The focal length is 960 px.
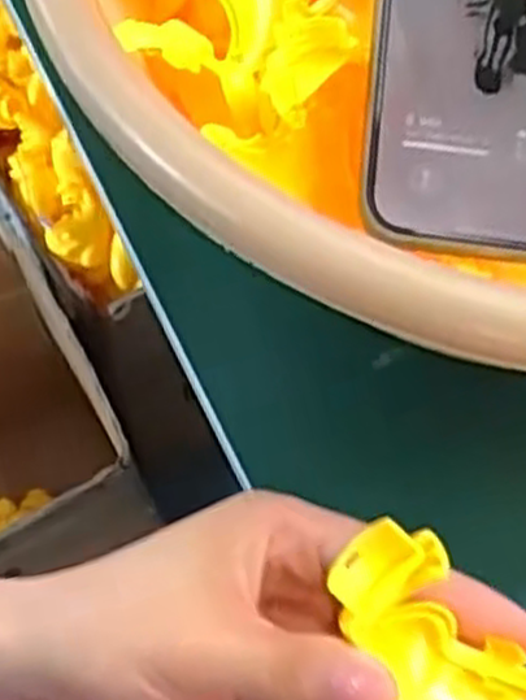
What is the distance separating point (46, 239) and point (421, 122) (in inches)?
23.19

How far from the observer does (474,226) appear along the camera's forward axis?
10.41 inches

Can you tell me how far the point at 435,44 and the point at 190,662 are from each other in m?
0.18

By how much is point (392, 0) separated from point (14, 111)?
66.5 centimetres

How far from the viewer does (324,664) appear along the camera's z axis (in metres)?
0.21

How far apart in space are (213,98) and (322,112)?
32 millimetres

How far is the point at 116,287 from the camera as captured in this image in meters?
0.83

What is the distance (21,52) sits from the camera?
0.95 meters

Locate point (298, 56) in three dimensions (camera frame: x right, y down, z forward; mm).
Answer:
(10, -80, 268)

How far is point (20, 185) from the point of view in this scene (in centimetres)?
85.9

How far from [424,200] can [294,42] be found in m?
0.06

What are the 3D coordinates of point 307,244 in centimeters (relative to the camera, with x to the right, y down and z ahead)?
(1.1, -2.5, 22.9)

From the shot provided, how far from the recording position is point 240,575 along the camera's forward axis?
24.9cm

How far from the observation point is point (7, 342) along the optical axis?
1.04m

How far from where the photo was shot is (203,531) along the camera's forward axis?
0.857 ft

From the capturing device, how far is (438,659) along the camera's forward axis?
243 mm

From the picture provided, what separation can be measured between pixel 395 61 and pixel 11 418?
0.93 meters

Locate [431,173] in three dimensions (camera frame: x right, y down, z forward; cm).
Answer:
(4.7, -4.9, 26.7)
